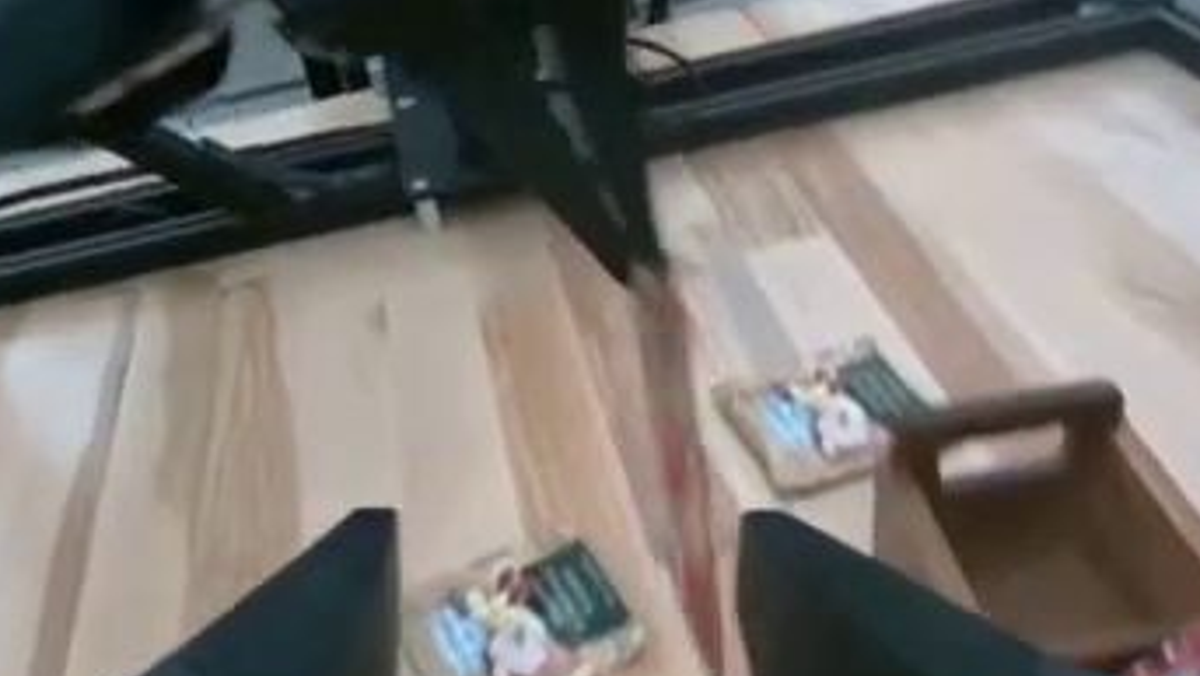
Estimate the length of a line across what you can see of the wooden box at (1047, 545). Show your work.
Physical span ≈ 8.7 cm
Opposite edges: (952, 405), (1126, 660)
Span in the image = √((1126 - 952)² + (660 - 405)²) = 309 px
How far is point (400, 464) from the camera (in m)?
0.476
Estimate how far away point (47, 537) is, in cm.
48.2
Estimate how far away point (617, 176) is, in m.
0.206
